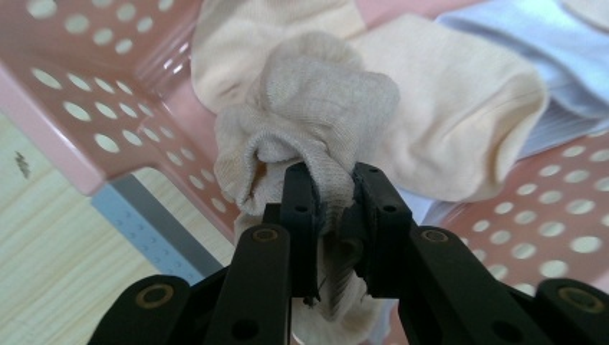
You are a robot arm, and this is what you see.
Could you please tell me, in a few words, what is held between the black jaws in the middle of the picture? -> A beige sock
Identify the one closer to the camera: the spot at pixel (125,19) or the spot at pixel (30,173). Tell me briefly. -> The spot at pixel (125,19) is nearer.
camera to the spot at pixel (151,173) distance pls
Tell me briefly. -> Maybe 18.9 centimetres.
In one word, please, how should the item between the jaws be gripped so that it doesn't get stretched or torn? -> Gently
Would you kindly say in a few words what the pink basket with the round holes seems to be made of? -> Pink plastic
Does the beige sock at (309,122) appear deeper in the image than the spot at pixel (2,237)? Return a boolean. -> False
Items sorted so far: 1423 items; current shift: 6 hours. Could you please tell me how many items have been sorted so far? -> 1423 items
